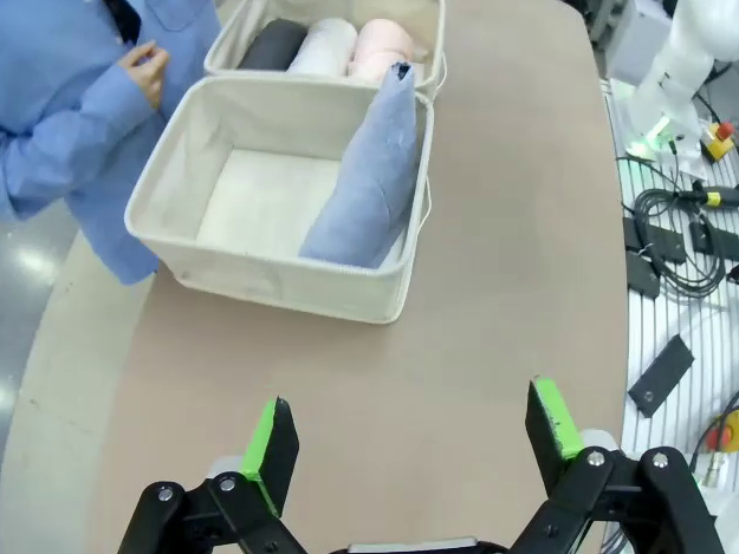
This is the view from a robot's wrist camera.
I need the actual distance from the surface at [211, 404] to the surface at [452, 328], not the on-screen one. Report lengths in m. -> approx. 0.28 m
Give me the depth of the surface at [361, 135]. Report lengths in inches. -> approx. 15 in
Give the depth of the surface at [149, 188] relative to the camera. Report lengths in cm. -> approx. 40 cm
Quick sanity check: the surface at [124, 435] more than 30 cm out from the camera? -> yes
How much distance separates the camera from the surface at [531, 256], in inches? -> approx. 20 in
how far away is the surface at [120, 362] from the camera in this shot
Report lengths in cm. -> approx. 130 cm
